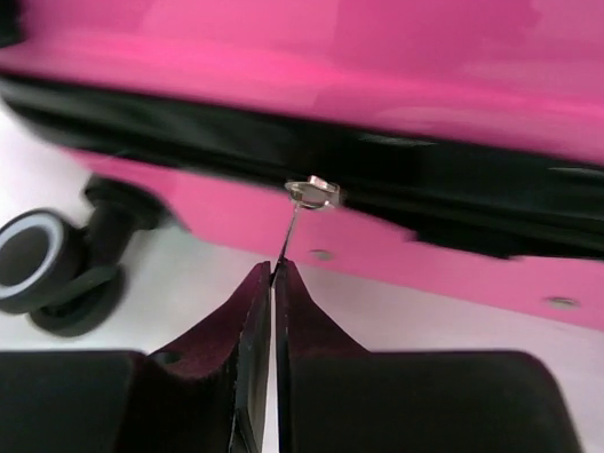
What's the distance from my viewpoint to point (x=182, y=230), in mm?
around 270 mm
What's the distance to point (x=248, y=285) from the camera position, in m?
around 0.122 m
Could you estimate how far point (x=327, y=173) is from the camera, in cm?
around 13.2 cm
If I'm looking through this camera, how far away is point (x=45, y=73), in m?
around 0.128 m
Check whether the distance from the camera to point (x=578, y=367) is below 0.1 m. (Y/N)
N
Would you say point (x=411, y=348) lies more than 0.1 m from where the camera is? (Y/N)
Y
